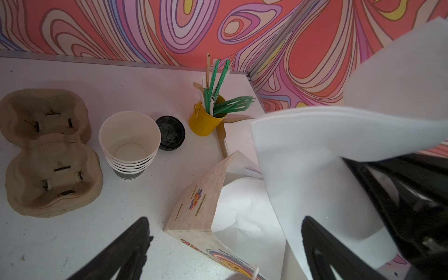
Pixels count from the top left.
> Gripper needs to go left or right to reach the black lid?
Left
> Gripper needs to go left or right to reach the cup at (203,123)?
Left
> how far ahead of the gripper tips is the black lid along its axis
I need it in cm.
~36.6 centimetres
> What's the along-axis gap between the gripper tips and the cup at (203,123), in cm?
~39.1 centimetres
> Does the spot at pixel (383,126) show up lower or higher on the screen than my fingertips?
Higher
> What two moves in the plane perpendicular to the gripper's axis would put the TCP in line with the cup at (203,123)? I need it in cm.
Left by 6.7 centimetres / down by 9.3 centimetres
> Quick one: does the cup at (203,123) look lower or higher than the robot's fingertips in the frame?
Higher
